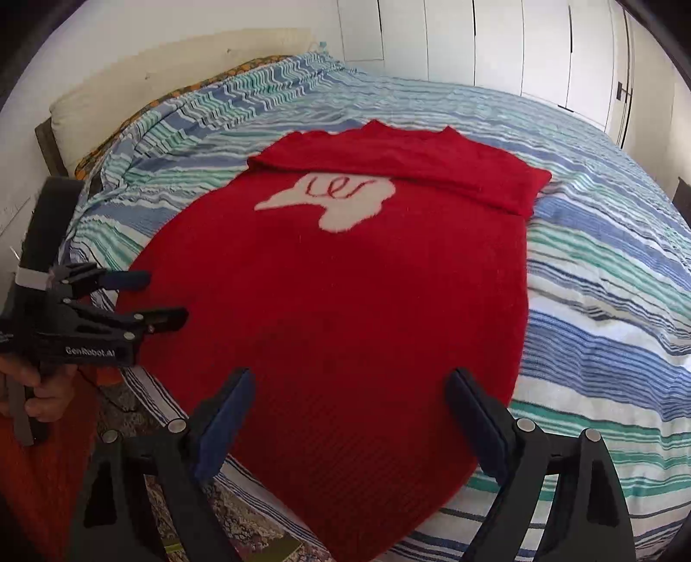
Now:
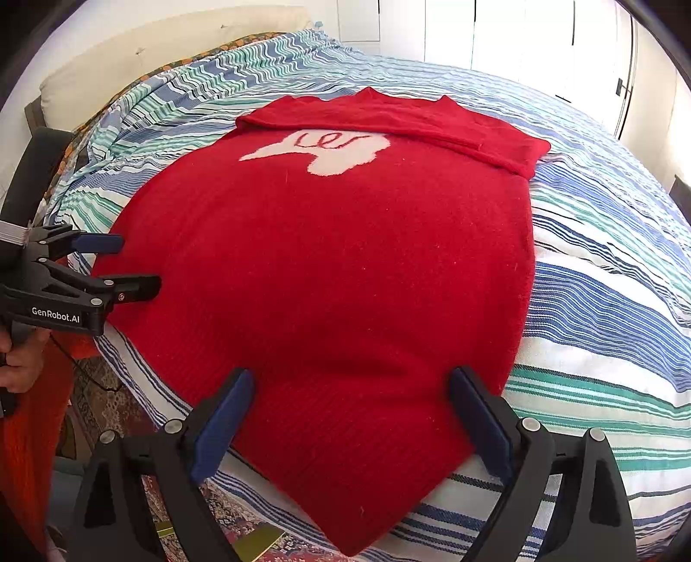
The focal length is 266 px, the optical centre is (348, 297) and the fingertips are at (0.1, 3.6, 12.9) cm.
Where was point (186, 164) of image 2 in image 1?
[202, 209]
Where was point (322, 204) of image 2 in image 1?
[335, 265]
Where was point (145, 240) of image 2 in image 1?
[168, 282]
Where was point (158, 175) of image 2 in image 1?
[176, 218]
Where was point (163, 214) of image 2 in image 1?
[185, 260]
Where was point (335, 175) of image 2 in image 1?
[344, 231]
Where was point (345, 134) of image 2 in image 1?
[352, 179]
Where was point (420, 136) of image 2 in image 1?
[424, 180]
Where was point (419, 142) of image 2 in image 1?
[423, 186]
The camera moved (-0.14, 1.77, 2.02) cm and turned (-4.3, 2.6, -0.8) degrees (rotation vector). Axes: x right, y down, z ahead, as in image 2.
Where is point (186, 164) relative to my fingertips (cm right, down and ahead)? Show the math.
In image 1: (202, 209)
Lens distortion: too large to triangulate
Estimated depth ≈ 20.5 cm
Right of the camera ≈ -16.2 cm
Down from the camera ≈ -13.3 cm
Offset = (right, down, depth) − fingertips = (-16.2, -13.3, 20.5) − (0.1, 3.6, 12.9) = (-16.3, -16.9, 7.6) cm
Between the fingers? no
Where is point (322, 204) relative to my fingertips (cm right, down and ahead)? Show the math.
In image 1: (335, 265)
Lens distortion: too large to triangulate
Estimated depth ≈ 13.2 cm
Right of the camera ≈ -1.3 cm
Down from the camera ≈ -4.8 cm
Offset = (right, down, depth) − fingertips = (-1.3, -4.8, 13.2) − (0.1, 3.6, 12.9) = (-1.4, -8.4, 0.3) cm
Between the fingers? no
